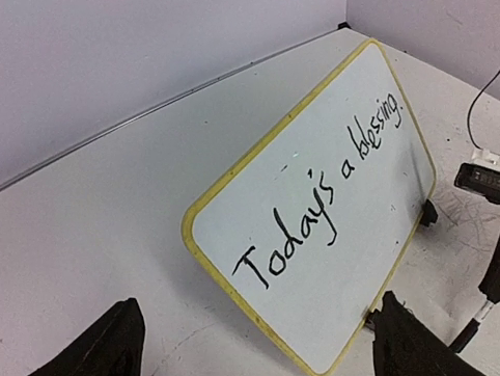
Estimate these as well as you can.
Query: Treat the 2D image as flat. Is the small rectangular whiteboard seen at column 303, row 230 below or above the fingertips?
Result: above
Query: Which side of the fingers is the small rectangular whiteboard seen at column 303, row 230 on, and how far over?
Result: right: 32 millimeters
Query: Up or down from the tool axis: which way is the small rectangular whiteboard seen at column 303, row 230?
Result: down
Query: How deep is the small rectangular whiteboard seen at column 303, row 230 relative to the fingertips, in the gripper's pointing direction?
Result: 150 millimeters
